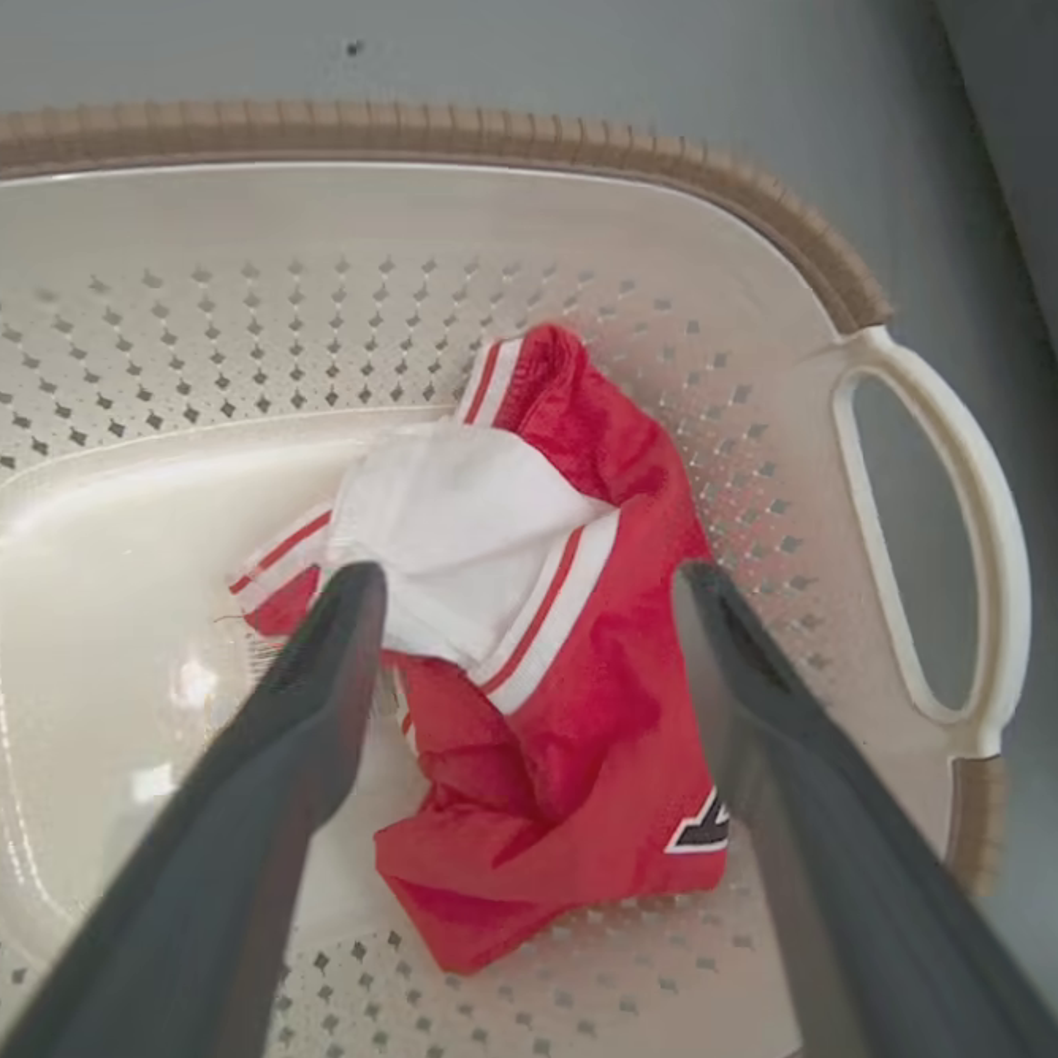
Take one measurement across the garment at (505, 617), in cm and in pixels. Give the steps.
True size ≈ 17.0 cm
Edge pixels: (409, 432), (648, 893)
Size in the image = √((648 - 409)² + (893 - 432)²) = 519 px
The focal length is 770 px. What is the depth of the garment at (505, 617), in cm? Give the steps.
Distance = focal length × true size / size in the image = 770 × 17.0 / 519 = 25.2 cm
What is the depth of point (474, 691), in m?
0.233
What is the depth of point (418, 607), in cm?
23.3
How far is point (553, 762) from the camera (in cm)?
22.0
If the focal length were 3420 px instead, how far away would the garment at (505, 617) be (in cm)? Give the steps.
Distance = focal length × true size / size in the image = 3420 × 17.0 / 519 = 112.0 cm
